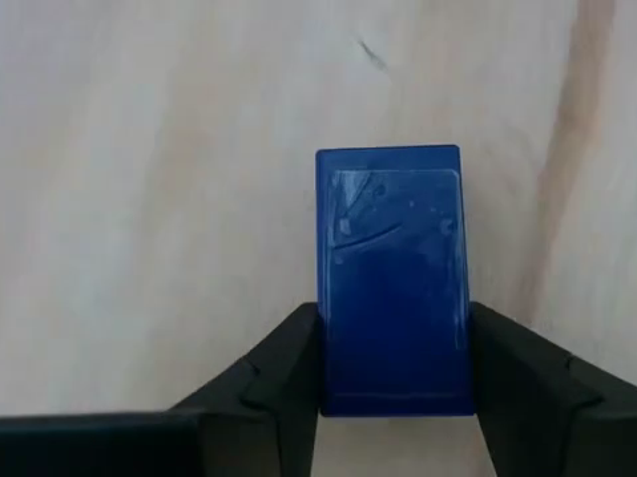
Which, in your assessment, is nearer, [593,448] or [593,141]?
[593,448]

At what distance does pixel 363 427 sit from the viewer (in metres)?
0.108

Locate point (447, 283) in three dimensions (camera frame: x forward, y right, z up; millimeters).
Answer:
(89, 27, -10)

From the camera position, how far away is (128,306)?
121 mm

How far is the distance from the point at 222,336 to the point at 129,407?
1.19 inches

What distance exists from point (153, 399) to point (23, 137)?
87 mm

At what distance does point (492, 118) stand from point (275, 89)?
0.063m

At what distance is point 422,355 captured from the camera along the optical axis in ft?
0.285

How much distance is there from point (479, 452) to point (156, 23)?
15.3 centimetres

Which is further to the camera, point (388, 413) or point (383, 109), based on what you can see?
point (383, 109)

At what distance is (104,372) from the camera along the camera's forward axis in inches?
4.66

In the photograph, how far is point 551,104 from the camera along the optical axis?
0.118 metres

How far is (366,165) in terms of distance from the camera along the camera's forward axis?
9.6 centimetres

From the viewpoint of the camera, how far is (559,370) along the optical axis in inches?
2.61

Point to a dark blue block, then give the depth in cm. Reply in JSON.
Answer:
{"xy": [394, 277], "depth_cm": 9.1}

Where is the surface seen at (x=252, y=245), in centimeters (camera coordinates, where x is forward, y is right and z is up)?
(12.0, -1.8, -0.2)

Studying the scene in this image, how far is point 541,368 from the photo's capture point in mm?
66

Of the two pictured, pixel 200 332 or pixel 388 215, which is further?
pixel 200 332
